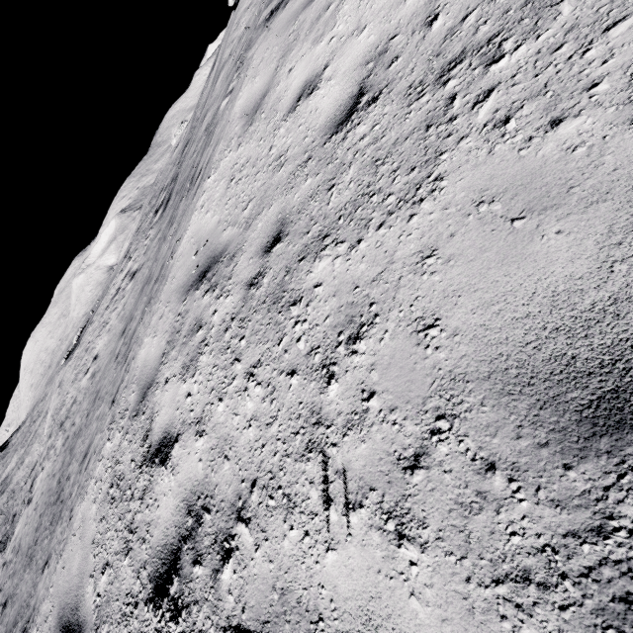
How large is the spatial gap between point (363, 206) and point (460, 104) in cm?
79

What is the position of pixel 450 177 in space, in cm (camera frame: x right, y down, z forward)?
(72, -75, 171)

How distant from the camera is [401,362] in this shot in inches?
59.2

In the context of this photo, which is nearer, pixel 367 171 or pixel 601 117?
pixel 601 117

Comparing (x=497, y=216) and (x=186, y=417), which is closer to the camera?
(x=497, y=216)

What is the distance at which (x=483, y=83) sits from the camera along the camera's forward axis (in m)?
1.83

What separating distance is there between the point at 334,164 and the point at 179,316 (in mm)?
2596

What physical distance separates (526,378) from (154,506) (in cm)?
320

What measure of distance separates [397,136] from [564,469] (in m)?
2.12

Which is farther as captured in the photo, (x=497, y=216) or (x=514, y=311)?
(x=497, y=216)

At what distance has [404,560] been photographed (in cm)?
123

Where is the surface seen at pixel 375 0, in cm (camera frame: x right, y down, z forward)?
(59, -315, 315)

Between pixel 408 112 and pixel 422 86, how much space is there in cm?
22

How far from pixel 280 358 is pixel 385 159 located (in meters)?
1.55

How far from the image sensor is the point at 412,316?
5.04 ft

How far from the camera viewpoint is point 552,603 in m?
0.91

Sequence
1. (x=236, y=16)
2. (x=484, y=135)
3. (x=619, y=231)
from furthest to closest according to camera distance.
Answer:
(x=236, y=16) → (x=484, y=135) → (x=619, y=231)

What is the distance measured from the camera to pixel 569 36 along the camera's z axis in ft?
5.11

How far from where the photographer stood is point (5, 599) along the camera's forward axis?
9250mm

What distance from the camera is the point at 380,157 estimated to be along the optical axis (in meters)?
2.24

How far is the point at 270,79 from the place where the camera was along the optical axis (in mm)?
4398

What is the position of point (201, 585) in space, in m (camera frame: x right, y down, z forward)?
(-0.75, 1.76, 2.07)

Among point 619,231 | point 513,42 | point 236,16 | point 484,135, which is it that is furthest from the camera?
point 236,16
